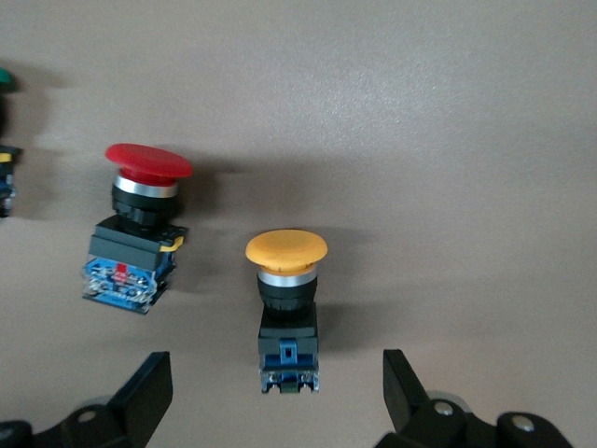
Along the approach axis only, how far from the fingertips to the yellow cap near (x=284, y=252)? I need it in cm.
1cm forward.

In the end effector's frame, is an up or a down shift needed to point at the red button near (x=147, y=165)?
For pointing at the red button near (x=147, y=165), the required vertical shift in gripper coordinates is up.

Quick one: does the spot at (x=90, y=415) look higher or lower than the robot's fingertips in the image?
The spot at (x=90, y=415) is lower in the image.

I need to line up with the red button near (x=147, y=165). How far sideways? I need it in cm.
Roughly 6cm to the left for the red button near (x=147, y=165).

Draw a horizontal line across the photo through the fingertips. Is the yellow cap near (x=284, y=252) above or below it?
The yellow cap near (x=284, y=252) appears above the fingertips in the photo.

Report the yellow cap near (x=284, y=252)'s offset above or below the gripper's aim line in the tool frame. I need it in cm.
The gripper's vertical error to the yellow cap near (x=284, y=252), expressed in its own frame, is 5cm up.

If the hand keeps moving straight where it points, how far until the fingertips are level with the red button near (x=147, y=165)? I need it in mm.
The red button near (x=147, y=165) is 8mm ahead.

